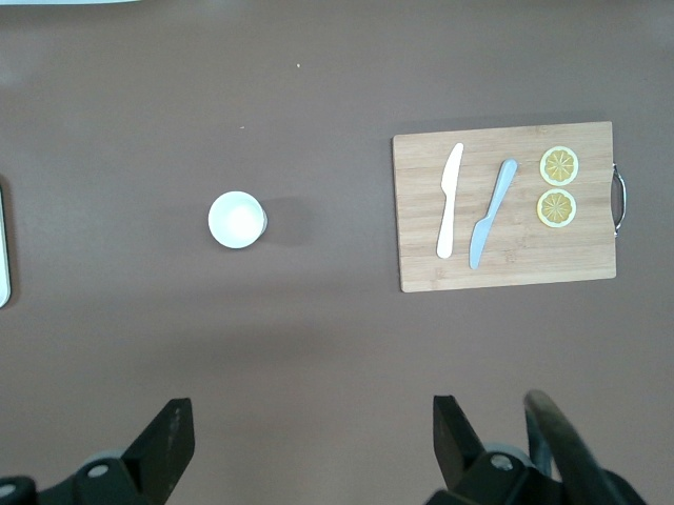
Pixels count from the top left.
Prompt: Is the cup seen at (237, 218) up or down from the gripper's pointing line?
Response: up

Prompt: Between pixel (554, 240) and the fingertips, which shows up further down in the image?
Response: the fingertips

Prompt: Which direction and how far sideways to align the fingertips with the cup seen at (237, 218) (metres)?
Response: 0.127 left

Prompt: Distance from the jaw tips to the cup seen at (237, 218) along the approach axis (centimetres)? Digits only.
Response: 41.3

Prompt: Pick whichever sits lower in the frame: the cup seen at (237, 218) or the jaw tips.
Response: the jaw tips

